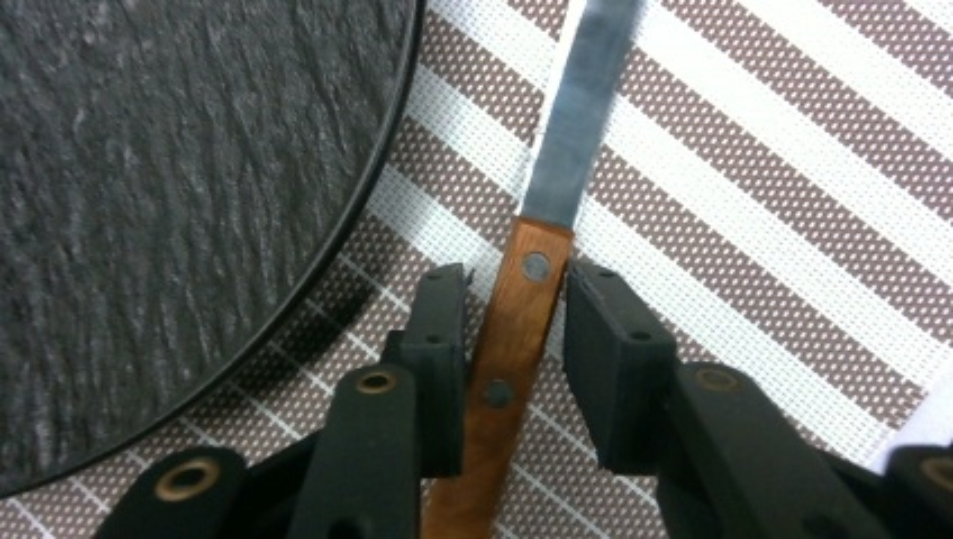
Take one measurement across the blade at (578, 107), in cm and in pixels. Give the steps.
Real span ≈ 1.2 cm
Endpoints: (553, 100), (605, 116)
Apparent span = sqrt((605 - 553)^2 + (116 - 100)^2) = 54 px
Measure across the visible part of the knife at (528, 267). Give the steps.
Real span ≈ 1.1 cm
Endpoints: (503, 260), (559, 276)
Apparent span = sqrt((559 - 503)^2 + (276 - 260)^2) = 58 px
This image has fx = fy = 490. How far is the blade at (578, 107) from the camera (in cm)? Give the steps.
Distance from the camera = focal length * real span / apparent span = 490 * 1.2 / 54 = 10.9 cm
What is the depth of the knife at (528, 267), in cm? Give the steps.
Distance from the camera = focal length * real span / apparent span = 490 * 1.1 / 58 = 9.3 cm
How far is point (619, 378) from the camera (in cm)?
7.2
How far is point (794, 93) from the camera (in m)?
0.11
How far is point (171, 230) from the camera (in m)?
0.10
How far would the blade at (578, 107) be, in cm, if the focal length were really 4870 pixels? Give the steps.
Distance from the camera = focal length * real span / apparent span = 4870 * 1.2 / 54 = 108.2 cm
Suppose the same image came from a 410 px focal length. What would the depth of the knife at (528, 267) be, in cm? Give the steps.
Distance from the camera = focal length * real span / apparent span = 410 * 1.1 / 58 = 7.8 cm
